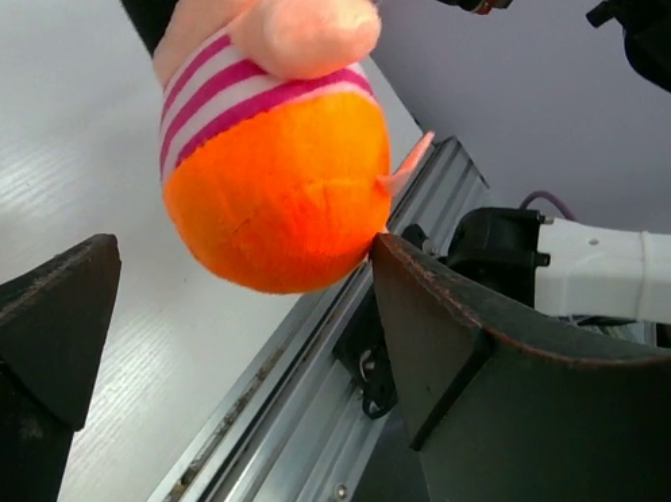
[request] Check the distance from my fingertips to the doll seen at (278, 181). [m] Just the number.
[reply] 0.027
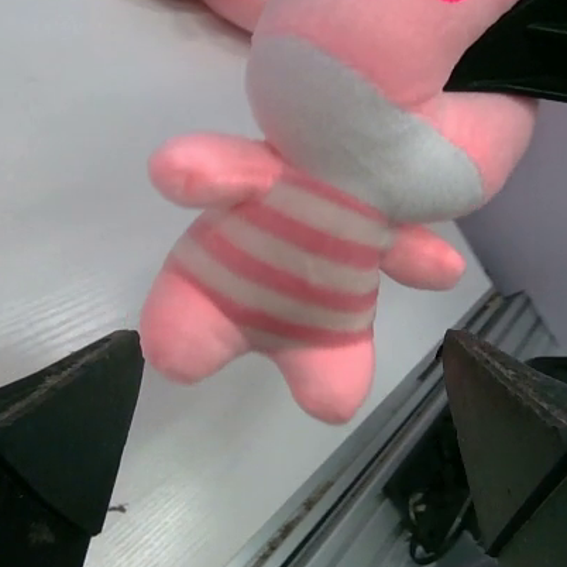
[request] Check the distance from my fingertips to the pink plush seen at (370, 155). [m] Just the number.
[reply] 0.070
